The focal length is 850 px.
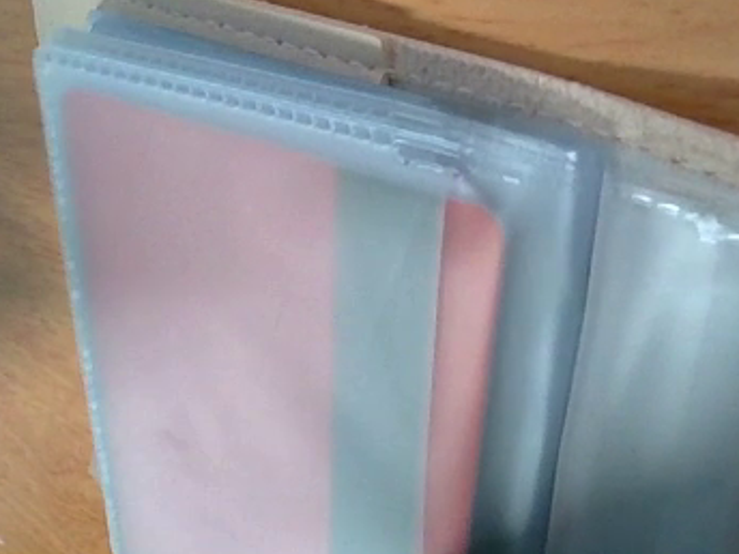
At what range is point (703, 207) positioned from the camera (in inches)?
2.32

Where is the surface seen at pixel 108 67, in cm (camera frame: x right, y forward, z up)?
(-2.8, 9.7, 2.3)

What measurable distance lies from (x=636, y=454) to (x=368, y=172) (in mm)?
34

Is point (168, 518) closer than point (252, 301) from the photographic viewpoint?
No

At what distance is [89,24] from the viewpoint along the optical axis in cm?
10.4

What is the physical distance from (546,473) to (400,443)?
16 mm

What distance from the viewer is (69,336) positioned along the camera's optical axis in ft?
0.508

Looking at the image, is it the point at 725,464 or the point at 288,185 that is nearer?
the point at 725,464

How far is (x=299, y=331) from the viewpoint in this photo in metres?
0.089

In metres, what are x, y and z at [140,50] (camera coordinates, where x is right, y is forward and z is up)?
(-0.024, 0.095, 0.024)

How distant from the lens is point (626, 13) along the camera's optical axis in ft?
0.218

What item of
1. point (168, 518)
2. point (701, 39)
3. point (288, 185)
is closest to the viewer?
point (701, 39)

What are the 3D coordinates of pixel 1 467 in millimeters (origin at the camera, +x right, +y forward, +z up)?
(-85, 203, -44)

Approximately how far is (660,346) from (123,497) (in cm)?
9.1

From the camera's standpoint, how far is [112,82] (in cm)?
9.7

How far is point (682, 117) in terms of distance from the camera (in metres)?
0.065

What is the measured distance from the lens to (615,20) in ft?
0.220

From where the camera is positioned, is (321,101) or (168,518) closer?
(321,101)

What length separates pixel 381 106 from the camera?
0.245 ft

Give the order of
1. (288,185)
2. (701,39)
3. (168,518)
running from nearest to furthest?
(701,39), (288,185), (168,518)

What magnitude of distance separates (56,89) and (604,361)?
0.072m

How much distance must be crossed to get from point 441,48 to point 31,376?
0.413 feet

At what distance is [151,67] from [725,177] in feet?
0.197
